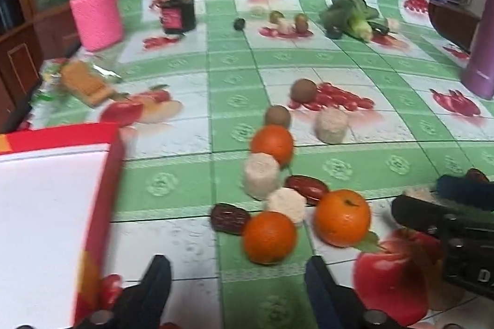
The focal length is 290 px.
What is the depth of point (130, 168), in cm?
21.9
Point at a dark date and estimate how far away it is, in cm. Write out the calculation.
Pixel: (229, 219)
Endpoints: (226, 232), (232, 204)
Span in pixels = sqrt((232 - 226)^2 + (232 - 204)^2) = 29 px
True span: about 1.7 cm
Depth = focal length * true span / span in pixels = 290 * 1.7 / 29 = 17.0 cm
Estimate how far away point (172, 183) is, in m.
0.209
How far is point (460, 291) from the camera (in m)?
0.139
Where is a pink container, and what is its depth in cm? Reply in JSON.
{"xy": [97, 16], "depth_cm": 35.7}
